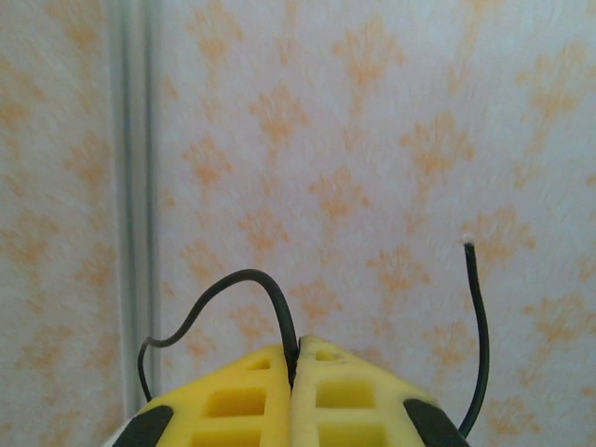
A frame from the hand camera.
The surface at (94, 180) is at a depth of 36.7 centimeters.
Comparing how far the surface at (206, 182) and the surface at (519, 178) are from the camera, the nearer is the surface at (519, 178).
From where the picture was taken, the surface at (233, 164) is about 37.7 centimeters away.
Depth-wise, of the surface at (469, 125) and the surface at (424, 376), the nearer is the surface at (469, 125).
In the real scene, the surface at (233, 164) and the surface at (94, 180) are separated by 14.0 centimeters, point to point.
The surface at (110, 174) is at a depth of 38.3 centimeters.
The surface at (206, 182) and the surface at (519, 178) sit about 29.4 centimeters from each other.
